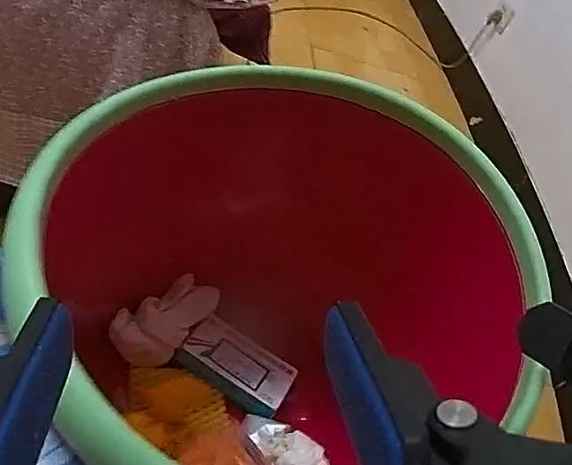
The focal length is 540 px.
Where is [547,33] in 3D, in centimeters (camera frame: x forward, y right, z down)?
(123.0, 69.9, -48.7)

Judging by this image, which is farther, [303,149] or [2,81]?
[2,81]

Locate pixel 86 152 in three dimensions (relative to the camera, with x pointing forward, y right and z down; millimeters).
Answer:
(227, -88, -35)

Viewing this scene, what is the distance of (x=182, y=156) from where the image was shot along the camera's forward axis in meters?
0.30

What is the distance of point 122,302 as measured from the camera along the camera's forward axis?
38.6cm

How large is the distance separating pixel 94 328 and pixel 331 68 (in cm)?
125.6

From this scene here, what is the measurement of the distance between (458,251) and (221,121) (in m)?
0.15

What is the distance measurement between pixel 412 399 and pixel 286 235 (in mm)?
289

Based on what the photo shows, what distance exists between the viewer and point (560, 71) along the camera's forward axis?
1173mm

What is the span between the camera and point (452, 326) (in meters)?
0.30

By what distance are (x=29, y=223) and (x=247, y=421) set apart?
27.5 cm

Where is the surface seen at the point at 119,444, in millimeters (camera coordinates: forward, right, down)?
(143, -46, 62)

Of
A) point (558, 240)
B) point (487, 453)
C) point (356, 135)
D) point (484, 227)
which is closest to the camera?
point (487, 453)

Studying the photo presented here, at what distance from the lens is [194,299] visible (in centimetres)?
41.2

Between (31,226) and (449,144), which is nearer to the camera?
(31,226)

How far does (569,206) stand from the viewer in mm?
1105

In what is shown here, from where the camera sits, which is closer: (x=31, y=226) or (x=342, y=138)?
(x=31, y=226)

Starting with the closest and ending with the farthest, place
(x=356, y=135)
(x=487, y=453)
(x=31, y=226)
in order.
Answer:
(x=487, y=453), (x=31, y=226), (x=356, y=135)

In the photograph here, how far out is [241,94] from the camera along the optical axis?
11.46 inches

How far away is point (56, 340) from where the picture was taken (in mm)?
103

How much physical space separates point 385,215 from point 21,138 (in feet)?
1.70

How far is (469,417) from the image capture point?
8.2 cm

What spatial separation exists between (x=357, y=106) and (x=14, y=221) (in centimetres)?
19.9
